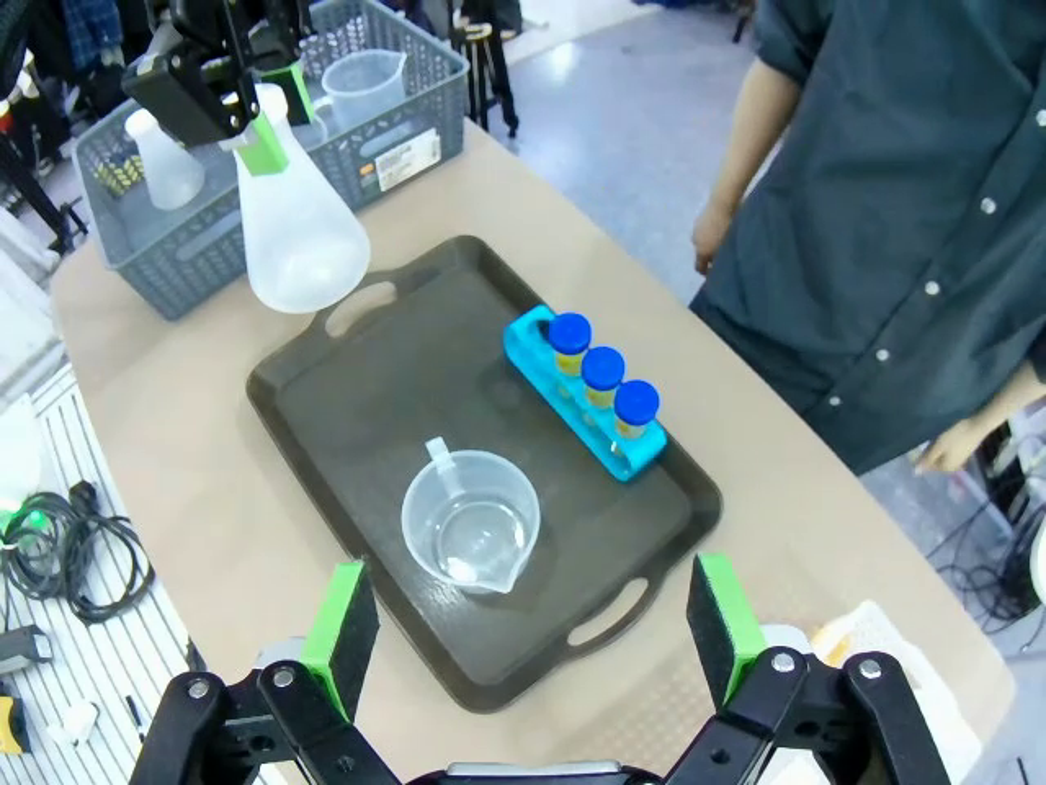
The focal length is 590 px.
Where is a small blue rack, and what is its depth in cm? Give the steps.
Position in the image: (626, 457)
Edge pixels: (513, 322), (648, 462)
Apparent size = √((648 - 513)² + (462 - 322)²) = 194 px
Real size ≈ 17.1 cm
Depth = focal length · real size / apparent size = 590 · 17.1 / 194 = 52.0 cm
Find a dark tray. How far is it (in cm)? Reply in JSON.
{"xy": [350, 404], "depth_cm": 55.7}
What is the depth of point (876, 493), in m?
1.402
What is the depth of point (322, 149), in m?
0.543
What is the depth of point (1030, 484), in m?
1.257
